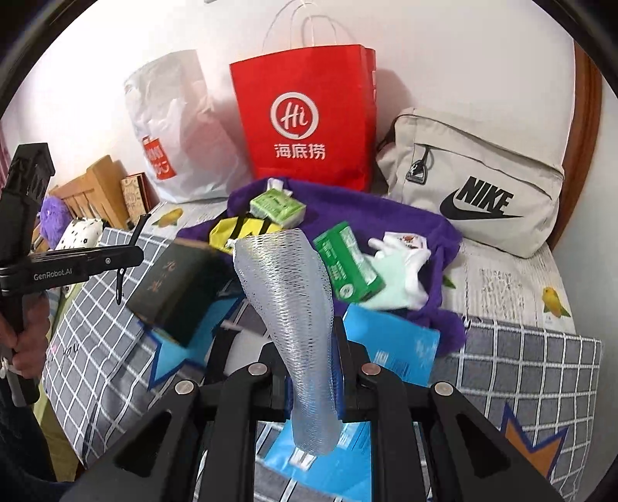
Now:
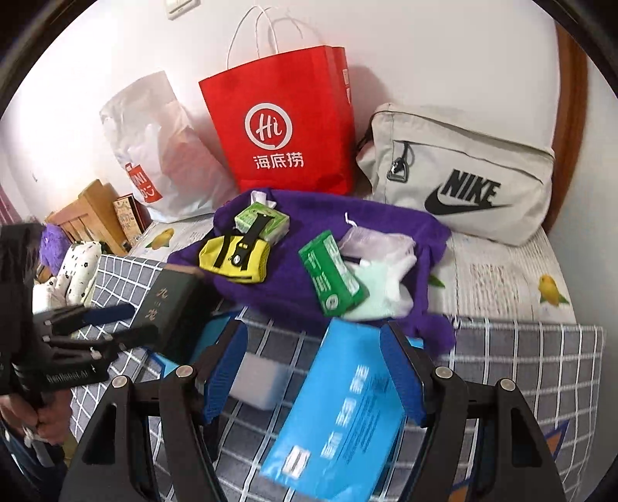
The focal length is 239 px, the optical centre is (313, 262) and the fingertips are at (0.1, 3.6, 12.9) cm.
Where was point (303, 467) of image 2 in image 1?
[313, 458]
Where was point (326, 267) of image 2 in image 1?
[341, 257]
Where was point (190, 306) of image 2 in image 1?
[197, 282]
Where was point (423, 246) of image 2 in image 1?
[438, 246]
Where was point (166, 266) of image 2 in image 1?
[175, 241]
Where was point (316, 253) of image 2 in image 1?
[332, 242]
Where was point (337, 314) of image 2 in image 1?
[354, 301]
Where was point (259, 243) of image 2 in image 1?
[274, 228]
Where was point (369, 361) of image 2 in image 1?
[388, 347]
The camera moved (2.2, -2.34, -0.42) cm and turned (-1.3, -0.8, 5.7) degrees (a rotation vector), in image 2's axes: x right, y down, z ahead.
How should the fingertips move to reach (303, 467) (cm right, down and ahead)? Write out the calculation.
Match in image 1: (313, 458)
Lens distortion: too large to triangulate
Depth ≈ 12.6 cm
Right of the camera ≈ -0.8 cm
Down from the camera ≈ 15.0 cm
From the fingertips = (right, down, depth) − fingertips = (-0.8, 15.0, 12.6) − (0.1, 3.6, 12.9) = (-0.9, 11.4, -0.3) cm
Would the fingertips close on that exact spot? no
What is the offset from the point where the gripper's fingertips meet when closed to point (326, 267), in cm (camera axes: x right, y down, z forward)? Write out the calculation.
Match in image 1: (341, 257)
Lens distortion: small
With the camera's turn undone = (341, 257) rotated by (1.3, 0.8, -5.7) degrees = (344, 249)
Disparity in x = 344 − 326 = 18 px
Pixels from centre = 344 − 313 = 31 px
Depth = (focal length × move right − pixels from centre × move ahead) / disparity = (239 × 2.2 − 31 × (-0.42)) / 18 = (525.8 − (-13.02)) / 18 = 538.82 / 18 = 29.9 cm
Right of the camera = (x − centre x) × depth / focal length = (326 − 313) × 29.9 / 239 = 1.6 cm
Down from the camera = (y − centre y) × depth / focal length = (267 − 262) × 29.9 / 239 = 0.6 cm
From the fingertips = (right, down, depth) − fingertips = (1.6, 0.6, 29.9) − (0.1, 3.6, 12.9) = (1.5, -3.0, 17.0) cm
Would the fingertips close on that exact spot? no
